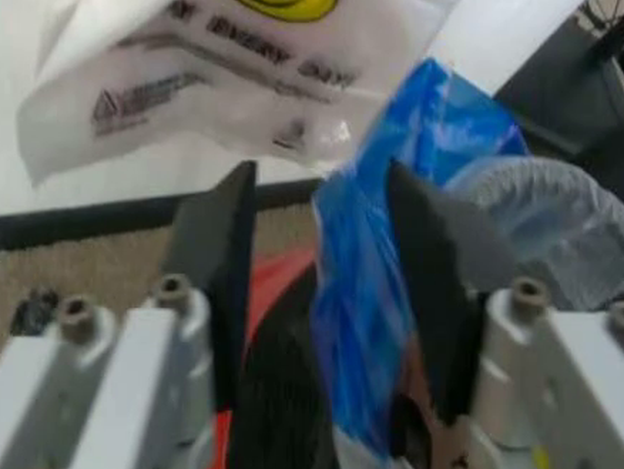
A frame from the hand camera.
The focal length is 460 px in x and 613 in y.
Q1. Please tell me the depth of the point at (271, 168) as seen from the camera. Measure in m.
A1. 0.618

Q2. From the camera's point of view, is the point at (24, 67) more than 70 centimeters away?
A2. no

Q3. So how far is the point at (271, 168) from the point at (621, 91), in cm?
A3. 132.2

